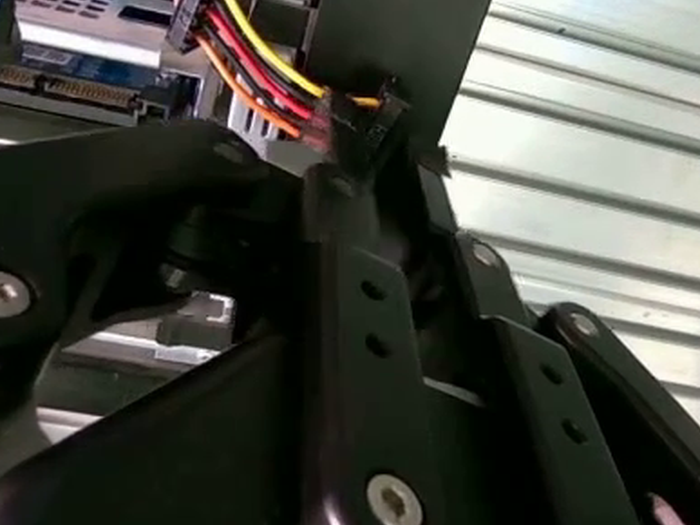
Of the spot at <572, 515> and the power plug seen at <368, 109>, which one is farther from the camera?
power plug seen at <368, 109>
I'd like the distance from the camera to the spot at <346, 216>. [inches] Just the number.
4.4
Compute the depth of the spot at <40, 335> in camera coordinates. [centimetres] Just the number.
6.7
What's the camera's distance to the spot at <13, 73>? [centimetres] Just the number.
17.6
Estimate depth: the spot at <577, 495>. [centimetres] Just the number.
7.7
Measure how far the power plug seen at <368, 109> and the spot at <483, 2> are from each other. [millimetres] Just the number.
35
